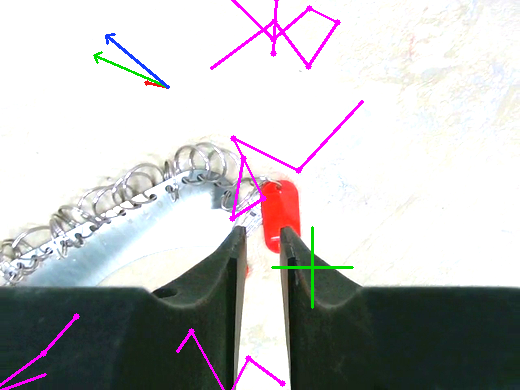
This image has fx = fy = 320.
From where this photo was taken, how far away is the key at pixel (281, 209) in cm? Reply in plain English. 18.2 centimetres, roughly.
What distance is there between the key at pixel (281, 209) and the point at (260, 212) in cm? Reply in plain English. approx 1.4 centimetres
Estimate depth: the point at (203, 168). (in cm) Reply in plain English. Looks like 17.6 centimetres.
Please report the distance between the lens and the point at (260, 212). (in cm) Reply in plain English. Depth: 18.8 centimetres.
